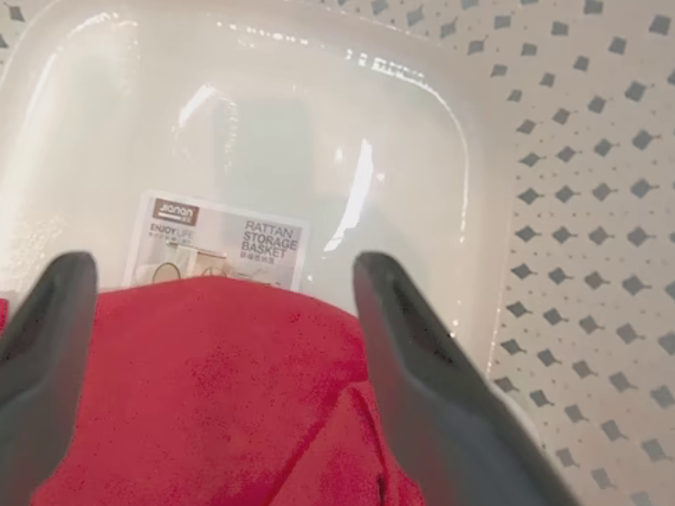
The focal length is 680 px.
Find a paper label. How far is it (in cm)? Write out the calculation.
Position in the image: (220, 246)
Edge pixels: (143, 236), (297, 270)
Size in pixels = √((297 − 143)² + (270 − 236)²) = 158 px
Actual size ≈ 5.7 cm
Distance from the camera = focal length × actual size / size in pixels = 680 × 5.7 / 158 = 24.5 cm
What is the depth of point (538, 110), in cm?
20.5
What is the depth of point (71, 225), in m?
0.249
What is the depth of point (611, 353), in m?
0.175
